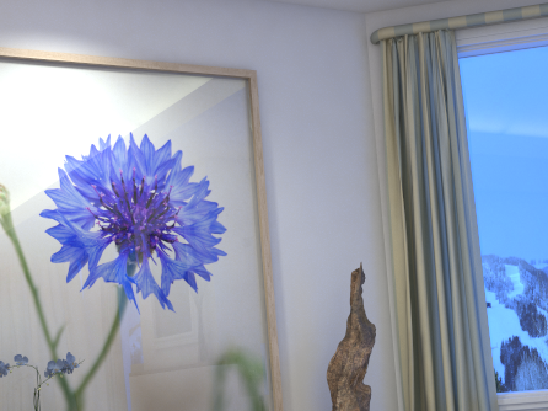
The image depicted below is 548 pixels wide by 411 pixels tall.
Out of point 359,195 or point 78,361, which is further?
point 359,195

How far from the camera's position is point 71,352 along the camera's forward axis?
3897mm

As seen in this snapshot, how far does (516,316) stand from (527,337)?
100 mm

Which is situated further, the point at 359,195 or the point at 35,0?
the point at 359,195

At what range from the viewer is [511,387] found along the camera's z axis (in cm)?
450

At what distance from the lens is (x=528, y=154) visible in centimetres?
463

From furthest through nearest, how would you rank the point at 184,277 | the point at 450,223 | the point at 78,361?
the point at 450,223, the point at 184,277, the point at 78,361

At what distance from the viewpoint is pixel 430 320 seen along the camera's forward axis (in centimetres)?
449

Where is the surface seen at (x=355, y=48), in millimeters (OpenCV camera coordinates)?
(353, -666, 4761)

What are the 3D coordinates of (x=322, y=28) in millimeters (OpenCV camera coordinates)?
(207, -737, 4696)

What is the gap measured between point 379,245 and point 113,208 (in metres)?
1.19

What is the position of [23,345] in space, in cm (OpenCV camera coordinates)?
(-87, 49, 382)

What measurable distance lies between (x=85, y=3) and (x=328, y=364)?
164cm

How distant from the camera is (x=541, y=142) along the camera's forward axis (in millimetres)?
4622

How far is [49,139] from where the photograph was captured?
13.2ft

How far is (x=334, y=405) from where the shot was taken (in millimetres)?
4188

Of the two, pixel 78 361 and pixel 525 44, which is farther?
pixel 525 44

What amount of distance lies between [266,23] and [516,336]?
1.66m

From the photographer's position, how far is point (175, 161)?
4.24m

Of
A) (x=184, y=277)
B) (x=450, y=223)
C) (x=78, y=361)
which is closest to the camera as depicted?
(x=78, y=361)

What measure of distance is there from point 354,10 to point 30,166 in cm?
162

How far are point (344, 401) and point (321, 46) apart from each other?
1513mm

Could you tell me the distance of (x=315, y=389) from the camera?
171 inches
